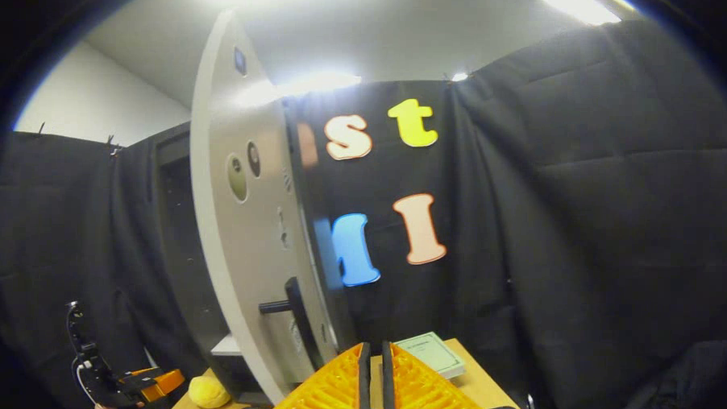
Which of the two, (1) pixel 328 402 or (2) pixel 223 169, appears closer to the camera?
(1) pixel 328 402

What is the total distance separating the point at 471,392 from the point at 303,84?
1.587 m

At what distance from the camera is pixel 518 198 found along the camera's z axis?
837mm

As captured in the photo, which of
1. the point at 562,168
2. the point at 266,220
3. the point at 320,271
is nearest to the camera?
the point at 266,220

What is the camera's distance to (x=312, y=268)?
45.7 cm

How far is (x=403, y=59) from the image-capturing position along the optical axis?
1157 mm

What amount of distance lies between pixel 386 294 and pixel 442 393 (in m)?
0.936

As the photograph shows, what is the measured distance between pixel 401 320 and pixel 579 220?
80.3cm

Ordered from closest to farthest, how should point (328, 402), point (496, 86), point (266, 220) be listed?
point (328, 402) < point (266, 220) < point (496, 86)

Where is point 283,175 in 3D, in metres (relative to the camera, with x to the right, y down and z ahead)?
(-0.121, -0.053, 0.375)

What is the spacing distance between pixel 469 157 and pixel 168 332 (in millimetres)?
1540

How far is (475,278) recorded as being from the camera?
0.954m

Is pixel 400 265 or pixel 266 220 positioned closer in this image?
pixel 266 220

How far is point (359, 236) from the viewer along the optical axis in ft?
3.140

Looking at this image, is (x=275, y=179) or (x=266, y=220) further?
(x=275, y=179)

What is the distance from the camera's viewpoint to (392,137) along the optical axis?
42.92 inches

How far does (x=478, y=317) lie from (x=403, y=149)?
89.3 centimetres

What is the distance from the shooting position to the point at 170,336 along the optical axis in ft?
2.263

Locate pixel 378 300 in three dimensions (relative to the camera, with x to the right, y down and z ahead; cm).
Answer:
(5.7, 42.7, 93.8)

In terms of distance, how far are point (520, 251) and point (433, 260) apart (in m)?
0.356

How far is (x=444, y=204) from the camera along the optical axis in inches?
40.74

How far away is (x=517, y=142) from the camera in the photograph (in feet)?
2.739

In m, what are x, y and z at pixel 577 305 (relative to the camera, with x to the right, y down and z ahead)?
(0.711, 0.347, 0.564)
